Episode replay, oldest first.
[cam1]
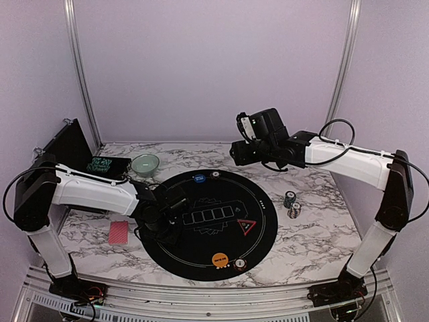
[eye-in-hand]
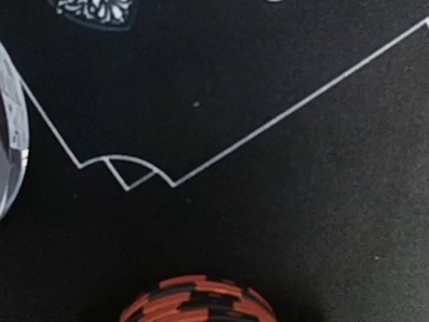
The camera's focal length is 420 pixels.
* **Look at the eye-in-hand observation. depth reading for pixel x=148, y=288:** 4 inches.
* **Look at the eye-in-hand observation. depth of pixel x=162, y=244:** 4 inches.
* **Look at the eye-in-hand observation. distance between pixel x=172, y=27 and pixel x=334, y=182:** 2 inches.
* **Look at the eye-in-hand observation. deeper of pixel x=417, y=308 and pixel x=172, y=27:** Pixel x=417, y=308.
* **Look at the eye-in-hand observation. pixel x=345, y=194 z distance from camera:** 3 inches.
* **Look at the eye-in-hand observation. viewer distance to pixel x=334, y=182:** 3 inches.
